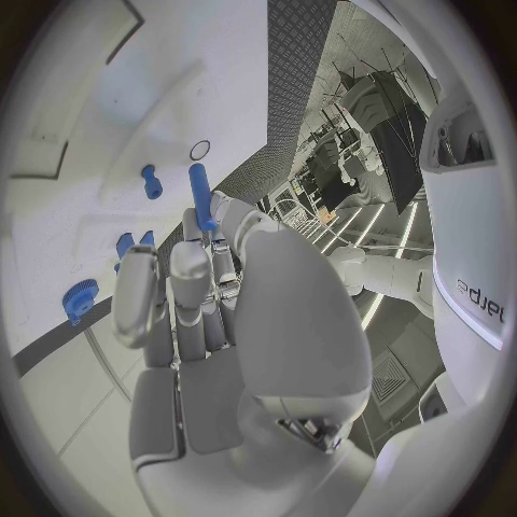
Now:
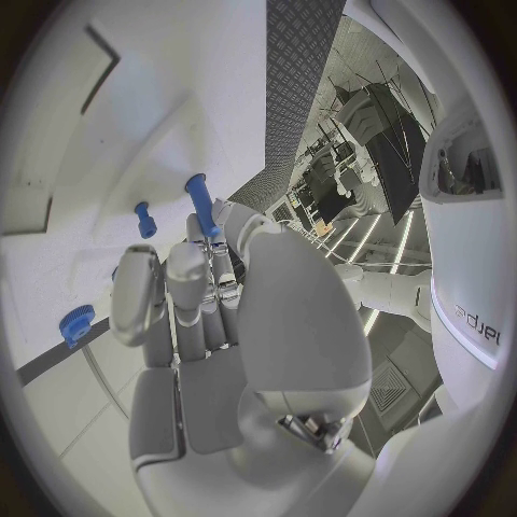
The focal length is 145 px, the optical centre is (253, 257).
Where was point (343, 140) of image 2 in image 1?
[347, 127]
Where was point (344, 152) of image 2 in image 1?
[348, 139]
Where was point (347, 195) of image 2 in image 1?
[351, 183]
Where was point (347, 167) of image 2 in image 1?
[351, 154]
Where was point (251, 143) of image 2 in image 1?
[254, 115]
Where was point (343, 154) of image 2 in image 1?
[347, 141]
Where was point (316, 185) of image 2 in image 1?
[319, 172]
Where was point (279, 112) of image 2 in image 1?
[281, 86]
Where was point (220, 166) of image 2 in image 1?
[224, 135]
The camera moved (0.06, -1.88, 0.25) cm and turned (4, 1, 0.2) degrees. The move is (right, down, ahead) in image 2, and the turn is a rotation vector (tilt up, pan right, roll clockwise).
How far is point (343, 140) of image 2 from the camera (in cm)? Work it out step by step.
In image 1: (347, 127)
Lens distortion: too large to triangulate
Estimated depth ≈ 181.2 cm
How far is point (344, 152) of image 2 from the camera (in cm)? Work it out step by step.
In image 1: (348, 139)
Lens distortion: too large to triangulate
Estimated depth ≈ 189.0 cm
